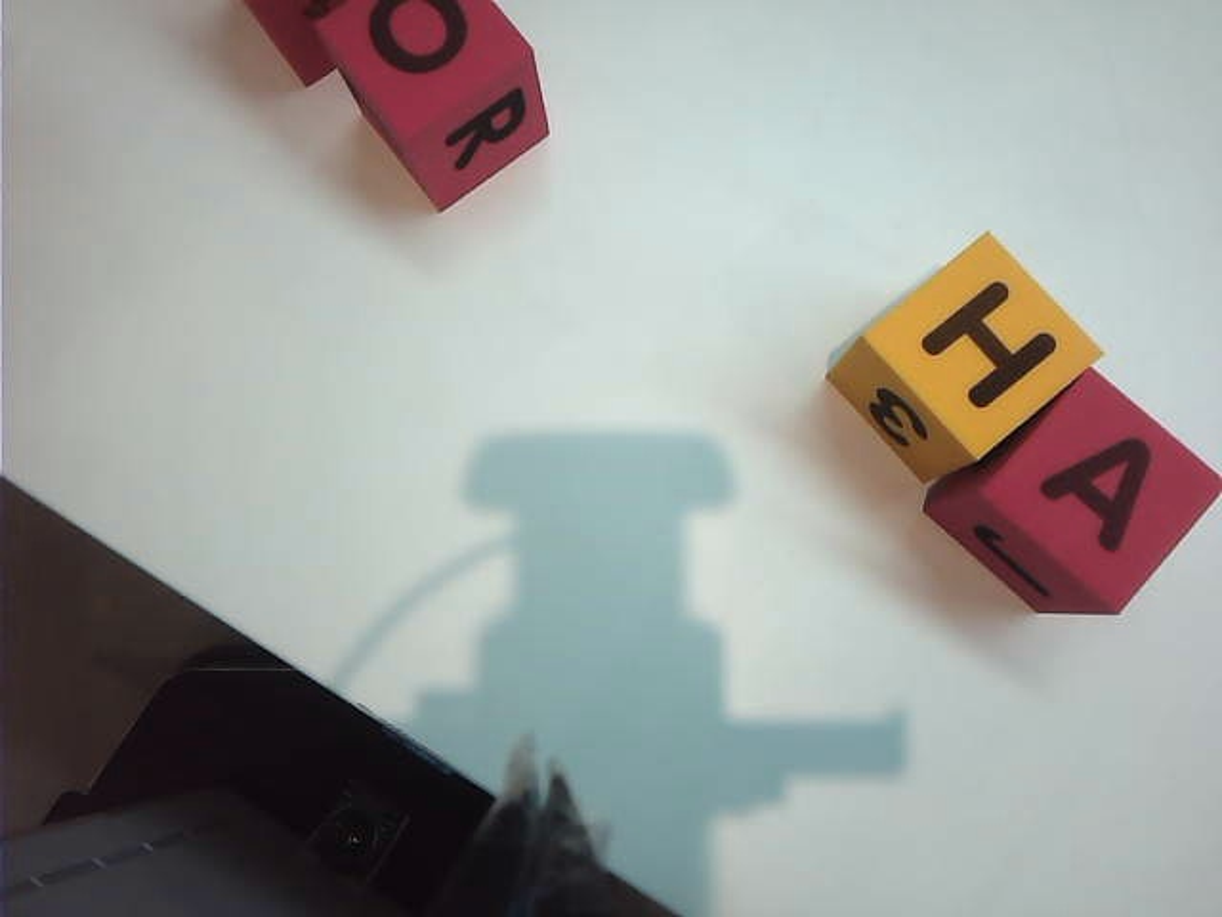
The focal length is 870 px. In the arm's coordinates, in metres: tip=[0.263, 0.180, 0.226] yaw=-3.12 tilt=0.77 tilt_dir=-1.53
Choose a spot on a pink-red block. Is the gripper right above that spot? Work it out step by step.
Pink-red block: pixel (440, 71)
Where the gripper would land: (607, 696)
Offset right in the picture ≈ -0.055 m
Offset up in the picture ≈ 0.189 m
Picture right, in the arm's axes = (cos(yaw), sin(yaw)) = (cos(-3.12), sin(-3.12)) = (-1.000, -0.022)
Picture up, in the arm's axes = (-sin(yaw), cos(yaw)) = (0.022, -1.000)
Move = offset right × picture right + offset up × picture up = -0.055 × (-1.000, -0.022) + 0.189 × (0.022, -1.000) = (0.059, -0.188) m
New position = tip + move = (0.263, 0.180) + (0.059, -0.188) = (0.322, -0.008) m
Length of the move = √(0.059² + (-0.188)²) = 0.197 m
Lined up (within 0.02 m)? 0.197 ≥ 0.02, so no
